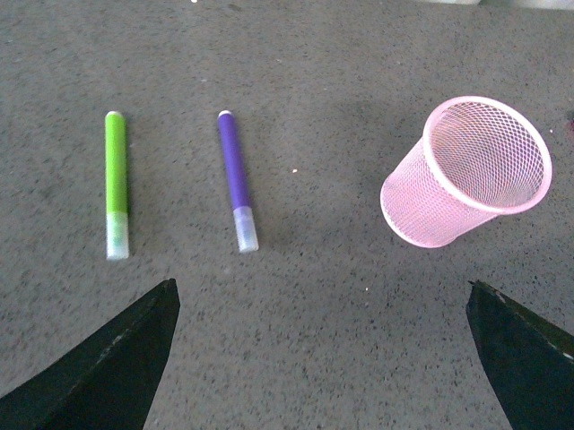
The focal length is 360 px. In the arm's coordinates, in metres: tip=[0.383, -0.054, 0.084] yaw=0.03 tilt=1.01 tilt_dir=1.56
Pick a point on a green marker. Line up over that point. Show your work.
Green marker: at (117, 170)
Going straight down, the gripper lands at: (276, 364)
Offset right in the picture ≈ -0.138 m
Offset up in the picture ≈ 0.144 m
Picture right, in the arm's axes = (cos(yaw), sin(yaw)) = (cos(0.03), sin(0.03)) = (1.000, 0.030)
Picture up, in the arm's axes = (-sin(yaw), cos(yaw)) = (-0.030, 1.000)
Move = offset right · picture right + offset up · picture up = -0.138 · (1.000, 0.030) + 0.144 · (-0.030, 1.000) = (-0.142, 0.140) m
Target = tip + move = (0.383, -0.054) + (-0.142, 0.140) = (0.241, 0.086) m
Distance to move = √((-0.142)² + 0.140²) = 0.199 m
Lined up before moving (within 0.02 m)? 0.199 ≥ 0.02, so no
